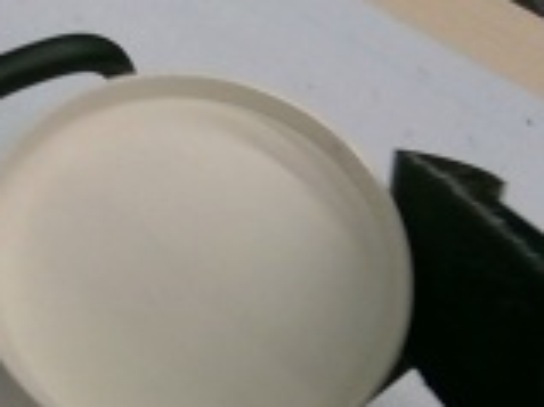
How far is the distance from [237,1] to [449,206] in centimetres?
24.0

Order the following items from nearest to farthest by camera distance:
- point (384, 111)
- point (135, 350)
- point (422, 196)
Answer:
point (135, 350) < point (422, 196) < point (384, 111)

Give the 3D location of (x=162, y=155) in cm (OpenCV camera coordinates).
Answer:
(-1.4, -0.6, 9.7)

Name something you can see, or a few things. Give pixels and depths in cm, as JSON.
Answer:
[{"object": "top cup", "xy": [183, 333], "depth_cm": 8.5}]

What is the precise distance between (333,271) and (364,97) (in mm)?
219

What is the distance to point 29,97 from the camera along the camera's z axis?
268mm

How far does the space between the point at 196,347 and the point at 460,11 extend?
0.32m

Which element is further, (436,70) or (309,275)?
(436,70)

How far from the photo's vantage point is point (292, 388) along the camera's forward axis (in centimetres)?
8.6

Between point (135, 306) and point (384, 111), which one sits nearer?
point (135, 306)

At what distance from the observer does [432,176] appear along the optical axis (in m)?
0.10

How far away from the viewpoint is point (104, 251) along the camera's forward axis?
0.288ft

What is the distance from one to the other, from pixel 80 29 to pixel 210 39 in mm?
52

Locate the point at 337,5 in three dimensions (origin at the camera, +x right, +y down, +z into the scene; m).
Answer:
(0.025, -0.083, 0.332)

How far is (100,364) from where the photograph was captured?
0.08 m

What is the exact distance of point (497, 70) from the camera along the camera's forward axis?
0.34 meters

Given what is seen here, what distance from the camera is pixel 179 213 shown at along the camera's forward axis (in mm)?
93

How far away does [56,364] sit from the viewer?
0.263ft
